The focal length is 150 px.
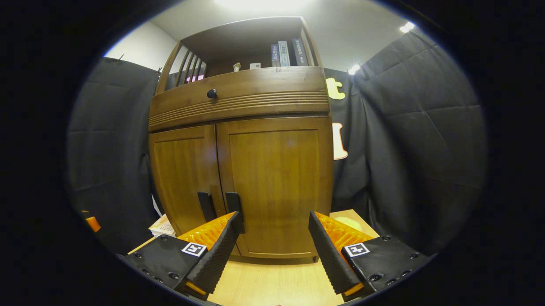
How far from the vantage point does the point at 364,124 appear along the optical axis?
900mm

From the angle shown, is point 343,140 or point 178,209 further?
point 343,140

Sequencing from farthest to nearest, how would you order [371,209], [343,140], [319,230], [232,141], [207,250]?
[343,140], [371,209], [232,141], [319,230], [207,250]

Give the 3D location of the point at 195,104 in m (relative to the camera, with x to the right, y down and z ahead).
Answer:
(-0.212, -0.152, 0.323)

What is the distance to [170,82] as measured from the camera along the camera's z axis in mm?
689

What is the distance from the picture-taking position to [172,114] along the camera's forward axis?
0.330 meters

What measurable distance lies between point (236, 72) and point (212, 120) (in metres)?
0.161

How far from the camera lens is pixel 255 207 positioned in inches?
13.34

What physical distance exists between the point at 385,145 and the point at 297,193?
79.3 cm

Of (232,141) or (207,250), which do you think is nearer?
(207,250)

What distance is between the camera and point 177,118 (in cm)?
32.9

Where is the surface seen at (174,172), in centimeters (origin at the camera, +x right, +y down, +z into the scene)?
(-29.4, 6.6, 34.7)

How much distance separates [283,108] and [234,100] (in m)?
0.121

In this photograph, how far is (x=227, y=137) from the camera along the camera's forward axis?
32.2 cm

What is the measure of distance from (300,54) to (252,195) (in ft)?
1.813

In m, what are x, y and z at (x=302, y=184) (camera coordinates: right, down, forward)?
(0.069, 0.083, 0.317)

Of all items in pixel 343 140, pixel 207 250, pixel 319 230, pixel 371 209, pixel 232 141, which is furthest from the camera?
pixel 343 140

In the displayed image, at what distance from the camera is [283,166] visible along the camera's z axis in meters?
0.317

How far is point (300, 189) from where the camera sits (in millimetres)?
319

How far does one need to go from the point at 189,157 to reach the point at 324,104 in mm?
375

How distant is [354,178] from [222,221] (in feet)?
3.475

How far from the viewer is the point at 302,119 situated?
298 mm
